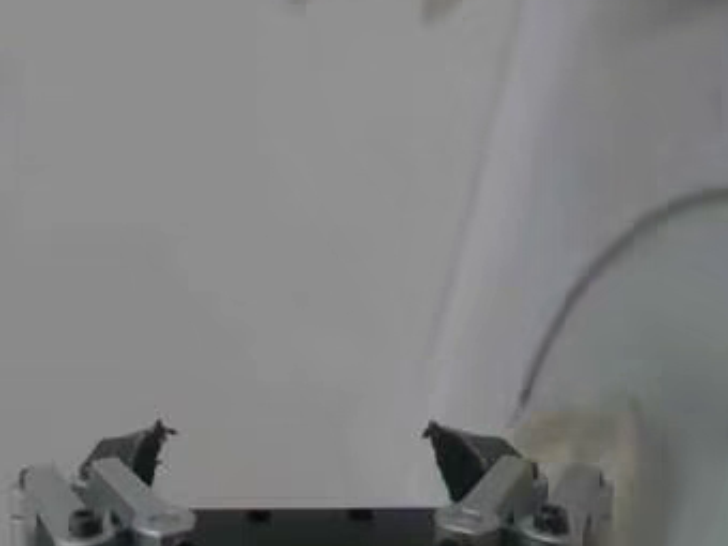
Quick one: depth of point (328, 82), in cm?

roughly 60.4 centimeters

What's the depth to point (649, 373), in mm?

roughly 326 millimeters

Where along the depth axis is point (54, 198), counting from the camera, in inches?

roughly 22.3 inches

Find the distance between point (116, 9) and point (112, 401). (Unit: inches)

roughly 13.1 inches

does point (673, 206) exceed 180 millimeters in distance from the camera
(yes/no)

yes

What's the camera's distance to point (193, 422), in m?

roughly 0.608 meters

